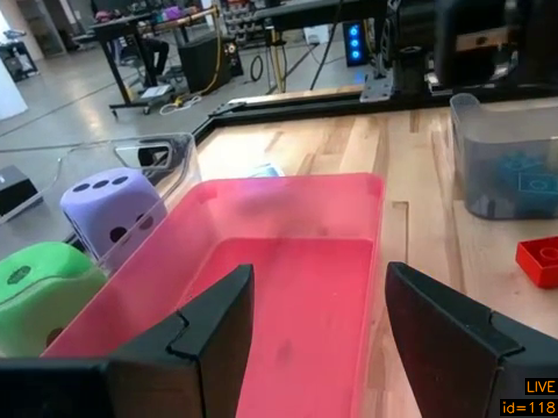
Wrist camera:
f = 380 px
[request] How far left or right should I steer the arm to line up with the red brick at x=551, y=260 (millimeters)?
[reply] 177 mm to the right
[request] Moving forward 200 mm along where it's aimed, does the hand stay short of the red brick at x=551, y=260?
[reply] no
